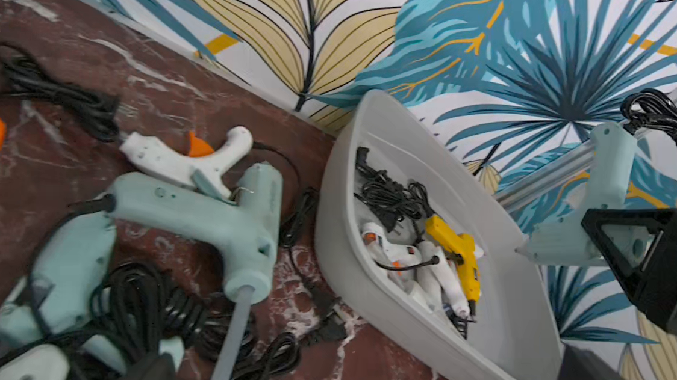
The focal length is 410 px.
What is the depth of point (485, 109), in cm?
71.0
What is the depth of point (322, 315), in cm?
43.3
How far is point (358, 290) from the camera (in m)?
0.429
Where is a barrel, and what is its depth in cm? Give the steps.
Pixel: (559, 245)
Edge pixels: (554, 265), (635, 138)
Span in pixels = √((635 - 554)² + (265 - 138)²) = 151 px
Actual span ≈ 12.2 cm
Distance from the camera = focal length × actual span / span in pixels = 410 × 12.2 / 151 = 33.1 cm
